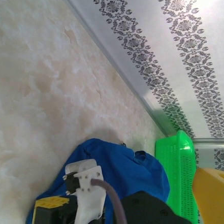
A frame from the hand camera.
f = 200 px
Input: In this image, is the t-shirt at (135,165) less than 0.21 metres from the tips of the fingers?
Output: Nope
